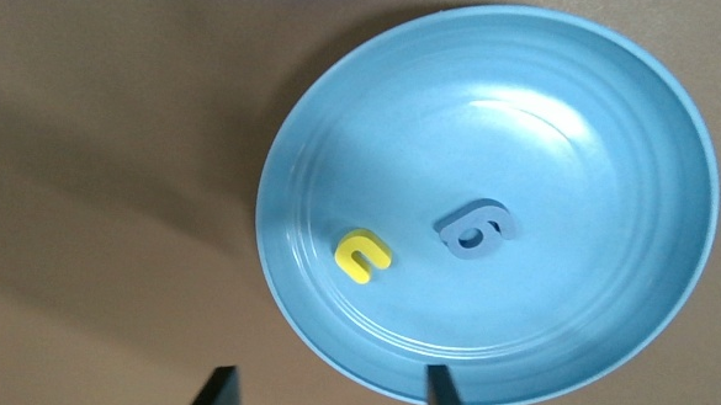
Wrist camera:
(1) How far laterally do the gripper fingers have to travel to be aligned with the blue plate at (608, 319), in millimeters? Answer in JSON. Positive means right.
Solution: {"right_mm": 132}
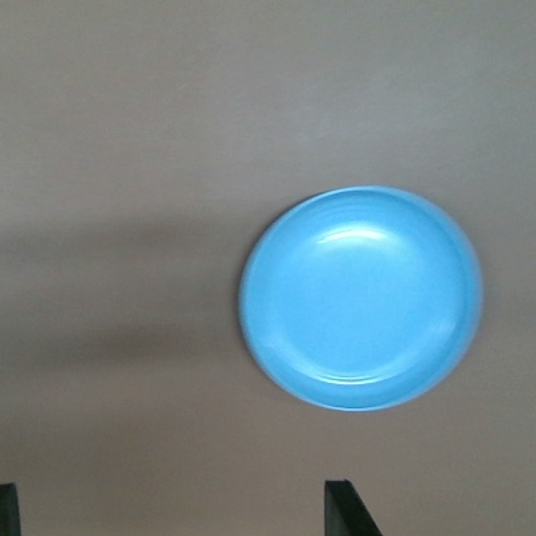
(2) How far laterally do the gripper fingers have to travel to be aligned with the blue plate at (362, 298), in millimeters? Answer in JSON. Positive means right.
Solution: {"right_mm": 151}
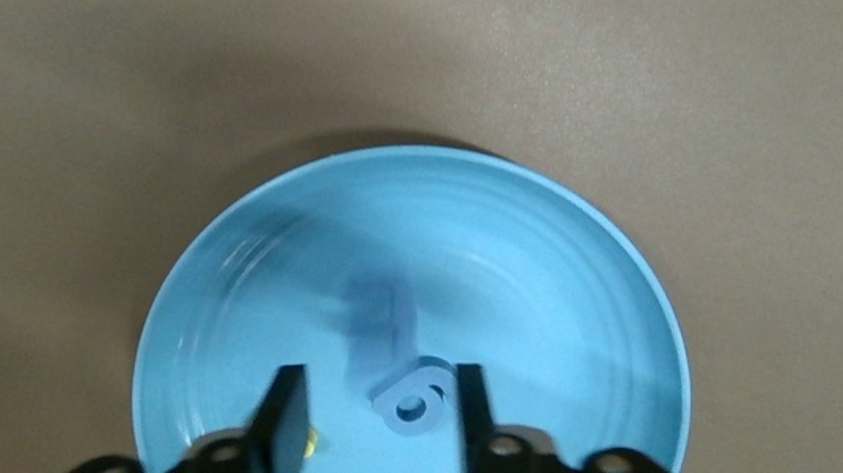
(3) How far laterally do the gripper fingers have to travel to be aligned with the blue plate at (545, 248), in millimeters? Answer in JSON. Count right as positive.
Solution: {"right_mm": 56}
